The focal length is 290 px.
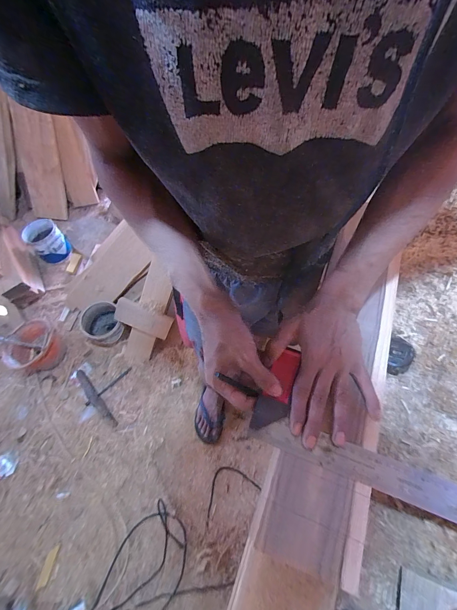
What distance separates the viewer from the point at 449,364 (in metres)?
0.466

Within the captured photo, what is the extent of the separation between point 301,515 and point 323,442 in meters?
0.081

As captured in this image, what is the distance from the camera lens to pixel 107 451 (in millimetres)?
1161

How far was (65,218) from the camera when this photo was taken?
6.020 feet

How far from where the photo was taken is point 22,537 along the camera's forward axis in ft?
3.433

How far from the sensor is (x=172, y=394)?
49.52 inches

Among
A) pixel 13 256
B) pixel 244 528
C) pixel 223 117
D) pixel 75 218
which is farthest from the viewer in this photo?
pixel 75 218

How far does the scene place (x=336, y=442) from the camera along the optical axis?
34.6cm

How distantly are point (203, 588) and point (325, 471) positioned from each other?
952 millimetres

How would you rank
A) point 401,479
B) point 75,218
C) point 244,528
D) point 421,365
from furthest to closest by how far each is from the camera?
point 75,218 → point 244,528 → point 421,365 → point 401,479

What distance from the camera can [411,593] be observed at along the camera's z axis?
0.330 meters

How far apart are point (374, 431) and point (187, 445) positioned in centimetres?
101.1

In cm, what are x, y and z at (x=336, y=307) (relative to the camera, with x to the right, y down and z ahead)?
(14.8, 0.4, 39.5)

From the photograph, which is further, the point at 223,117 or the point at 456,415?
the point at 456,415

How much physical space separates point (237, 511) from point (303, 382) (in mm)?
967

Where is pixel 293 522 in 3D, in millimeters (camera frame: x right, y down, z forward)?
(70, 233, 312)

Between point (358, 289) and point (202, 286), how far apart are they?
20.9 centimetres

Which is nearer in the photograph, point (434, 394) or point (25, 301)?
point (434, 394)

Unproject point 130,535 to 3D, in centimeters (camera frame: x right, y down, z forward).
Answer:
(-34.3, 80.5, 101.5)

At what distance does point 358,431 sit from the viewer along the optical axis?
35.8cm

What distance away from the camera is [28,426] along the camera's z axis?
1.266m

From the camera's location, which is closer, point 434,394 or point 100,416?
point 434,394

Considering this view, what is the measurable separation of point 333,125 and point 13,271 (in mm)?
1666
